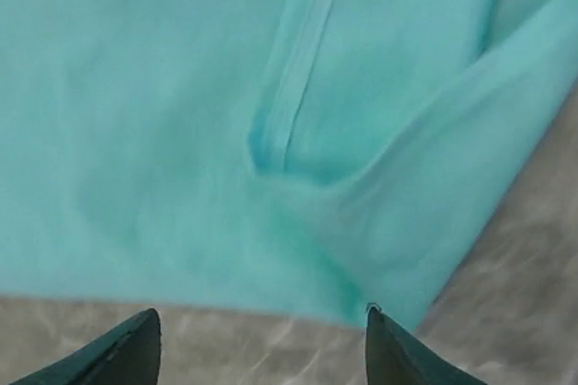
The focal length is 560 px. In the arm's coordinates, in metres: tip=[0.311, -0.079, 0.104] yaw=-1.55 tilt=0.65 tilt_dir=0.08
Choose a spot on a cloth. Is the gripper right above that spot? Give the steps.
Cloth: pixel (279, 115)
Going straight down, the gripper lands at: (278, 252)
Gap right in the image ≈ 0.001 m
Gap up in the image ≈ 0.055 m
Image right, in the arm's axes = (cos(yaw), sin(yaw)) = (cos(-1.55), sin(-1.55)) = (0.021, -1.000)
Image up, in the arm's axes = (-sin(yaw), cos(yaw)) = (1.000, 0.021)
Move = gap right × image right + gap up × image up = 0.001 × (0.021, -1.000) + 0.055 × (1.000, 0.021) = (0.055, 0.000) m
New position = tip + move = (0.311, -0.079) + (0.055, 0.000) = (0.366, -0.079) m
Distance to move = √(0.055² + 0.000²) = 0.055 m
Lined up (within 0.02 m)? 0.055 ≥ 0.02, so no
